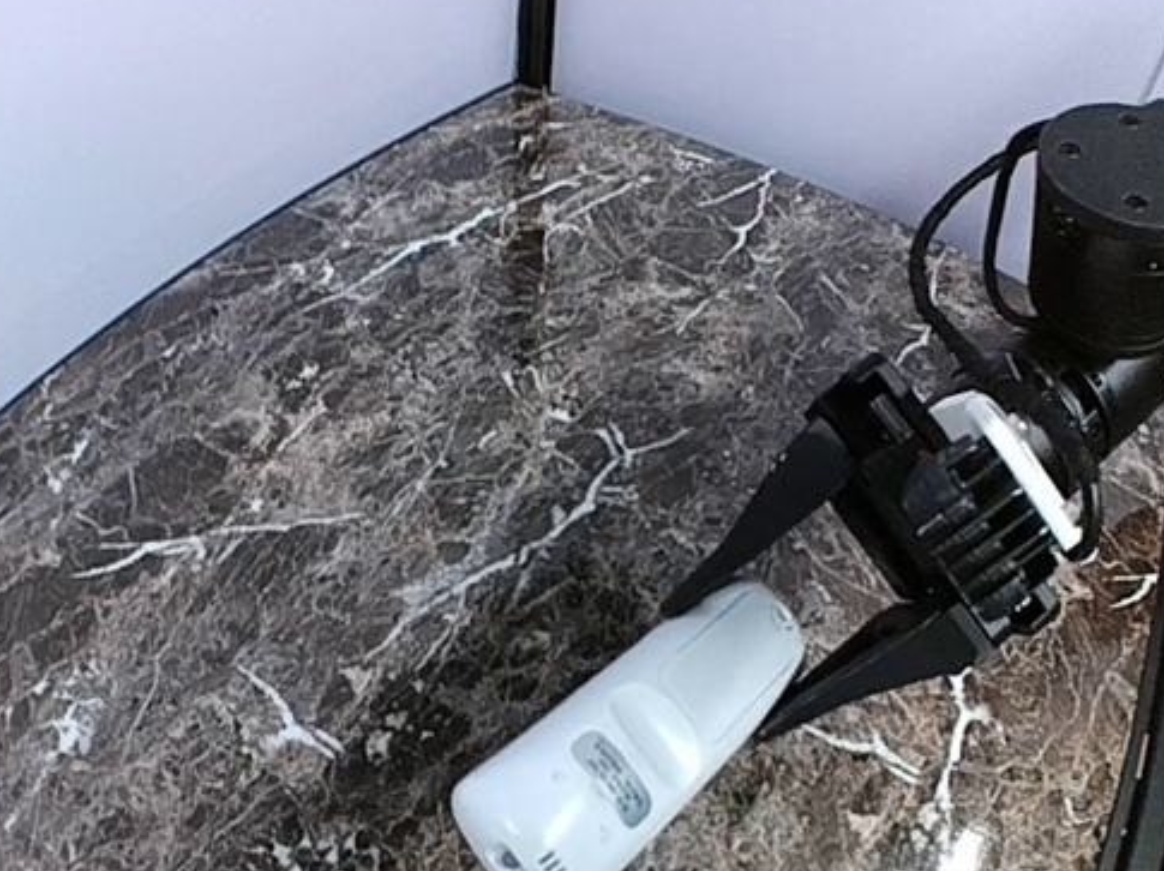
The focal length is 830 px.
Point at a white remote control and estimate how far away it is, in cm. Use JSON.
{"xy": [558, 809], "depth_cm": 19.6}
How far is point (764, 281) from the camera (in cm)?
58.2
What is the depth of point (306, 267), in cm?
55.9
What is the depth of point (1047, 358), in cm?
23.6
